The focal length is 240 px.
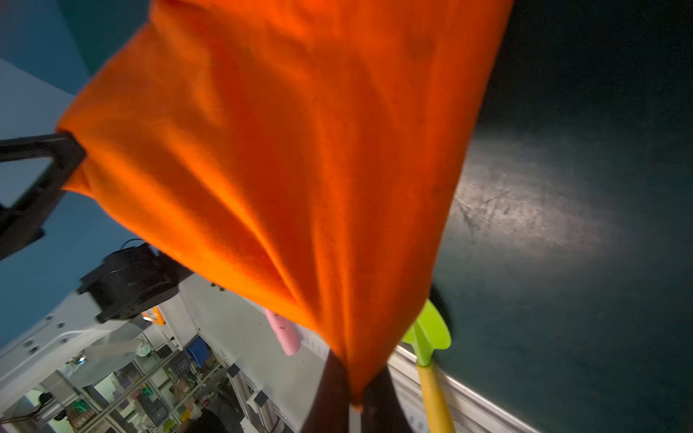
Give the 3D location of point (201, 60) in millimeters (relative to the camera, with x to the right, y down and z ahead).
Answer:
(-70, -66, 117)

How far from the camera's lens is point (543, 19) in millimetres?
106

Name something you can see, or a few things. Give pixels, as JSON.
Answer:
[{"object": "hem", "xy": [300, 169]}]

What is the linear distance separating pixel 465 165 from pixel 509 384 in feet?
0.561

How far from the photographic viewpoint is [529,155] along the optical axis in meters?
0.127

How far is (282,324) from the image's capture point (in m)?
0.349

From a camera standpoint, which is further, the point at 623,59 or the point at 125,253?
the point at 125,253

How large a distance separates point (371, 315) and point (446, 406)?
0.725 ft

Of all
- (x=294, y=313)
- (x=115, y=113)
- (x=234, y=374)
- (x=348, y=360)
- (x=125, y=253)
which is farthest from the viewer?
(x=234, y=374)

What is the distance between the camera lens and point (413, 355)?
243mm

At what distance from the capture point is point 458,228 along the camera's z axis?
165mm

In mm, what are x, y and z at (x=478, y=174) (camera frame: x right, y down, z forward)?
(78, -18, 145)

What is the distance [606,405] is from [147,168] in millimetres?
295

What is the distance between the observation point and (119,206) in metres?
0.120

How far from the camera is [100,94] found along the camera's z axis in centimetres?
13.6

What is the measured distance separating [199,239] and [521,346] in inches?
8.48

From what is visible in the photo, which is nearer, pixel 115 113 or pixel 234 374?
pixel 115 113

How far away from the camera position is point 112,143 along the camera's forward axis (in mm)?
122
